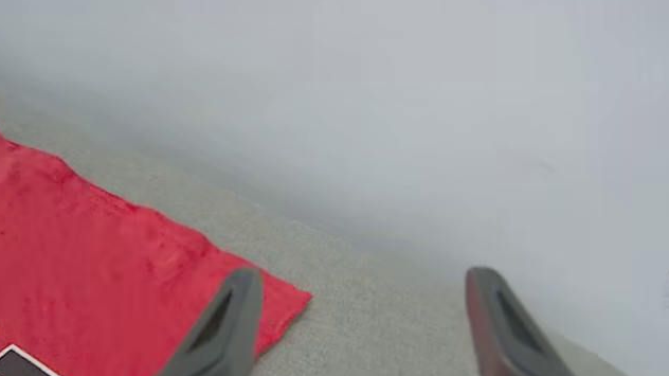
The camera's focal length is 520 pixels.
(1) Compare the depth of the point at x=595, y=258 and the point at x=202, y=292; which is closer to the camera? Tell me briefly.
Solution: The point at x=202, y=292 is the nearer one.
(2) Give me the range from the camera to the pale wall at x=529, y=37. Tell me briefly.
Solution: Its depth is about 456mm.
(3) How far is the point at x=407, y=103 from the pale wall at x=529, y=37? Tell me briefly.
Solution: The distance is about 129mm.
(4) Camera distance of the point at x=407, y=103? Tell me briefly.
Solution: Somewhere near 530mm.
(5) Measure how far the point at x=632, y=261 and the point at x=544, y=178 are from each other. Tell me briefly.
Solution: approx 141mm
